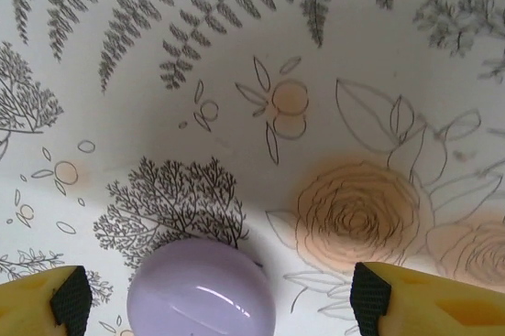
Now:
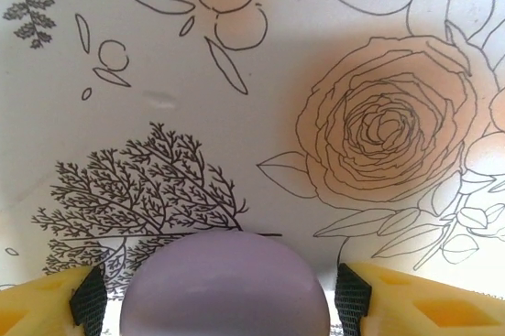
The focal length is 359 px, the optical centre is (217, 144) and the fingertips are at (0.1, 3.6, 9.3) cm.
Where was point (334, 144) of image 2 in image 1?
[320, 218]
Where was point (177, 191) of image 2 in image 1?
[207, 207]
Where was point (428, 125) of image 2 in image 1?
[383, 230]
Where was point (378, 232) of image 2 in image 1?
[329, 293]
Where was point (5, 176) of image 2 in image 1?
[107, 152]
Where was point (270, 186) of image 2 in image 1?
[268, 228]
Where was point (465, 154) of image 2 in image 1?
[402, 260]
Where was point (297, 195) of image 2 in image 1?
[283, 242]
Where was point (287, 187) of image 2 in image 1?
[279, 234]
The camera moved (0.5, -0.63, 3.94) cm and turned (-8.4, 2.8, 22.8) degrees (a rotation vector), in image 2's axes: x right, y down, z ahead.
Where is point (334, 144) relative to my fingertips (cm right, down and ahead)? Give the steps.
In image 1: (320, 218)
Lens distortion: small
With the camera's turn undone = (320, 218) rotated by (8.4, -2.8, -22.8) degrees = (310, 124)
Parallax in x = 310 - 334 = -24 px
Pixels from centre = 310 - 217 = 93 px
Depth = (focal length × move right - pixels from centre × move ahead) / parallax = (359 × 0.5 - 93 × 3.94) / (-24) = (179.5 - 366.42) / (-24) = -186.92 / (-24) = 7.8 cm
Right of the camera = (x - centre x) × depth / focal length = (334 - 217) × 7.8 / 359 = 2.5 cm
Down from the camera = (y - centre y) × depth / focal length = (144 - 144) × 7.8 / 359 = 0.0 cm
Offset = (right, down, depth) - fingertips = (2.5, 0.0, 7.8) - (0.1, 3.6, 9.3) = (2.4, -3.6, -1.5) cm
Would closing now pinch that exact spot? no
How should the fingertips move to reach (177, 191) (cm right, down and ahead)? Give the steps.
In image 1: (207, 207)
Lens distortion: small
With the camera's turn undone = (207, 207) rotated by (8.4, -2.8, -22.8) degrees = (205, 158)
Parallax in y = 158 - 191 = -33 px
Pixels from centre = 158 - 144 = 14 px
Depth = (focal length × move down - pixels from centre × move ahead) / parallax = (359 × (-0.63) - 14 × 3.94) / (-33) = (-226.17 - 55.16) / (-33) = -281.33 / (-33) = 8.5 cm
Right of the camera = (x - centre x) × depth / focal length = (177 - 217) × 8.5 / 359 = -0.9 cm
Down from the camera = (y - centre y) × depth / focal length = (191 - 144) × 8.5 / 359 = 1.1 cm
Offset = (right, down, depth) - fingertips = (-0.9, 1.1, 8.5) - (0.1, 3.6, 9.3) = (-1.0, -2.5, -0.8) cm
Would closing now pinch that exact spot? no
